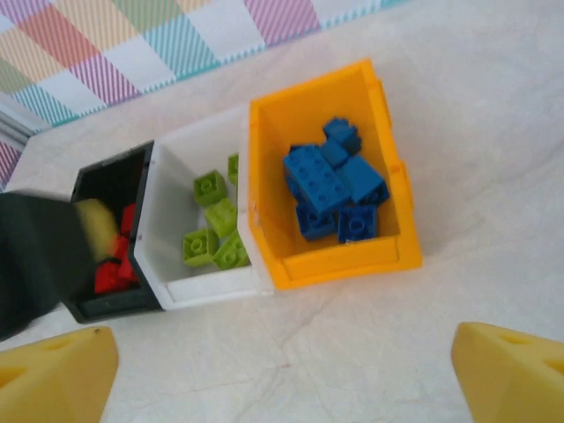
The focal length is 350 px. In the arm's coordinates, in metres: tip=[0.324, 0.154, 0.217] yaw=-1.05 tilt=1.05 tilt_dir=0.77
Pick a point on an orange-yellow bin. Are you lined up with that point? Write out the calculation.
Orange-yellow bin: pixel (352, 256)
Where the gripper would land, going straight down: (396, 390)
Offset right in the picture ≈ -0.010 m
Offset up in the picture ≈ 0.092 m
Picture right, in the arm's axes = (cos(yaw), sin(yaw)) = (cos(-1.05), sin(-1.05)) = (0.498, -0.867)
Picture up, in the arm's axes = (-sin(yaw), cos(yaw)) = (0.867, 0.498)
Move = offset right * picture right + offset up * picture up = -0.010 * (0.498, -0.867) + 0.092 * (0.867, 0.498) = (0.075, 0.054) m
Goal = tip + move = (0.324, 0.154) + (0.075, 0.054) = (0.399, 0.208) m
Distance to move = sqrt(0.075^2 + 0.054^2) = 0.092 m
Lined up (within 0.02 m)? 0.092 >= 0.02, so no
